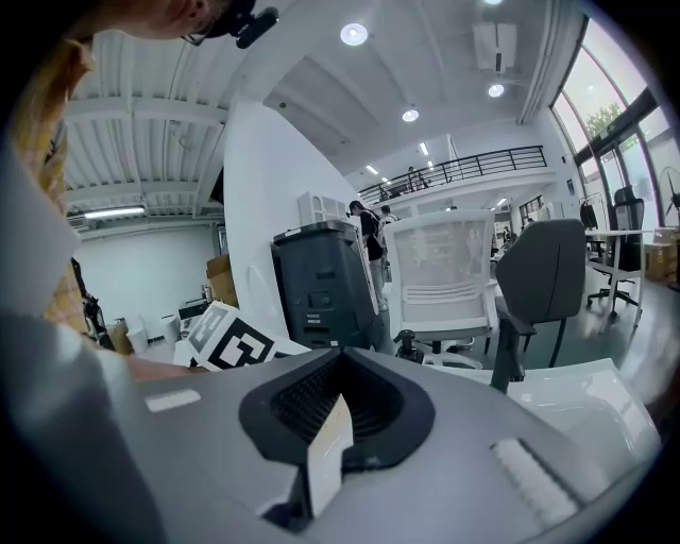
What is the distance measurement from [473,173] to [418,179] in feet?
6.045

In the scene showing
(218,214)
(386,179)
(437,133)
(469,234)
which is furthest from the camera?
(386,179)

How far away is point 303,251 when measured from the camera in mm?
1006

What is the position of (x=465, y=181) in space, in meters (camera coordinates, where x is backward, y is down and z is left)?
(-3.669, -2.598, -3.607)

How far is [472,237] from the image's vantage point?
507 millimetres

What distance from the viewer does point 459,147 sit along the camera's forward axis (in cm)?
375.1

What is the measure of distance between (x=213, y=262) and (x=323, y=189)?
88.22 inches

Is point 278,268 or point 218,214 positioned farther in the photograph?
point 218,214

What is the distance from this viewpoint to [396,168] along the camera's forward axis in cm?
534.6

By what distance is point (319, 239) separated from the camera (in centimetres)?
96.0

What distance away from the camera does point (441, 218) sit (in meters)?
0.502

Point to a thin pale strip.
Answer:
(327, 452)

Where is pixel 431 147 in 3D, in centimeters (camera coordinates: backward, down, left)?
(-432.5, -423.9, -307.7)

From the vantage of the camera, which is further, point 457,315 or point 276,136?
point 276,136

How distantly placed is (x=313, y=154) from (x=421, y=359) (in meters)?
3.548

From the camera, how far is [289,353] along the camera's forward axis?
50.8 centimetres

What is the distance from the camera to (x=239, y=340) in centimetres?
13.5

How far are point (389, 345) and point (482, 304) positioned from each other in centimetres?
82.0
